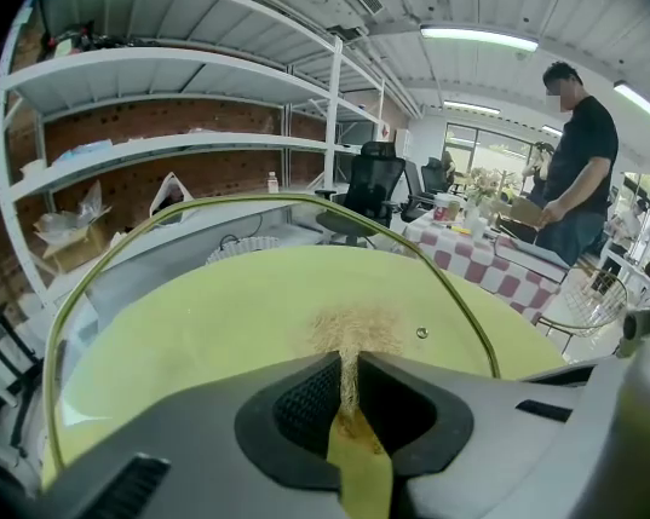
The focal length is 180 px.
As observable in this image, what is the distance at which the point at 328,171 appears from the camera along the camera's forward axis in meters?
1.567

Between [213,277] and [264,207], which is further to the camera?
[264,207]

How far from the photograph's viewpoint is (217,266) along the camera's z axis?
278 mm

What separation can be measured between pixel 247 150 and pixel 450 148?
18.127 feet

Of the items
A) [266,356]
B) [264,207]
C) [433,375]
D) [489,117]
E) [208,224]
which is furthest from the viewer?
[489,117]

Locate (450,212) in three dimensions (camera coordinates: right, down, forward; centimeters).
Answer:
(66.5, -25.9, 82.7)

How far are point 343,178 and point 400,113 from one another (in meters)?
3.516

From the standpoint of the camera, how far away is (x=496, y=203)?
0.746m

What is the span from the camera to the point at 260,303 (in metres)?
0.217

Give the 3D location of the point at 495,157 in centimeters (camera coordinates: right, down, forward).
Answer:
(464.6, -291.1, 342.9)

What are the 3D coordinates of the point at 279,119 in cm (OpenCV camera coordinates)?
(-50.3, -144.6, 161.9)

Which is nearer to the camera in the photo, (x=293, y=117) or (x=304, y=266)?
(x=304, y=266)

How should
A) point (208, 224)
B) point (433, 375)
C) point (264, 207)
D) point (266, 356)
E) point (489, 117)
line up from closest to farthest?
point (433, 375), point (266, 356), point (208, 224), point (264, 207), point (489, 117)

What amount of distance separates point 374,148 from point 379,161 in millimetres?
149

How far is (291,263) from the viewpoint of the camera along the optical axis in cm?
29.5

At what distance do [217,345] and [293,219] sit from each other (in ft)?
6.896

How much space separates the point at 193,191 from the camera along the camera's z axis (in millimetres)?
1299

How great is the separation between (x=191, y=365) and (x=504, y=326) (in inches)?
14.73

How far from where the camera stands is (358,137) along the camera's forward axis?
221.7 centimetres

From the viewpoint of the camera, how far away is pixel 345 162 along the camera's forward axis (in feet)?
8.331

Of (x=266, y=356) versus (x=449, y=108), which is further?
(x=449, y=108)

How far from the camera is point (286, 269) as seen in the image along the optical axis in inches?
11.04

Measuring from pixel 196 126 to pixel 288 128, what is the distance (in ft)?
2.991
